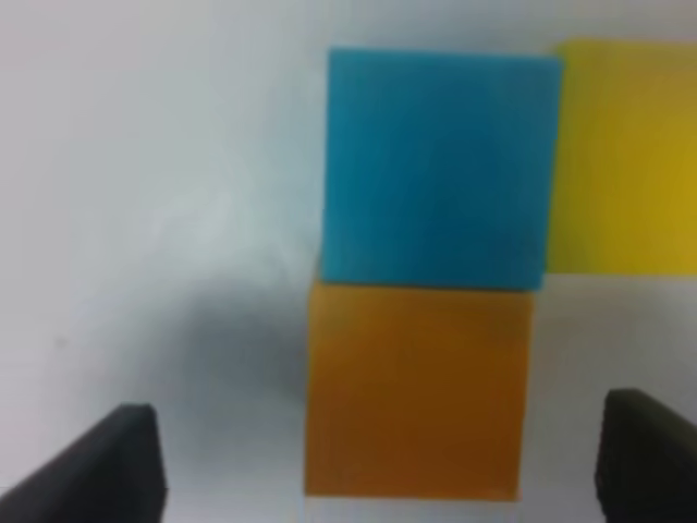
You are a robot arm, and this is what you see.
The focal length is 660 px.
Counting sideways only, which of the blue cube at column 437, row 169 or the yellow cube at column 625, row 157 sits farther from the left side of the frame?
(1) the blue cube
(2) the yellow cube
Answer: (2)
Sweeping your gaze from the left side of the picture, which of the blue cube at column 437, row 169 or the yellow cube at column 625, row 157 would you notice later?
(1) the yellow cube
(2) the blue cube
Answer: (1)
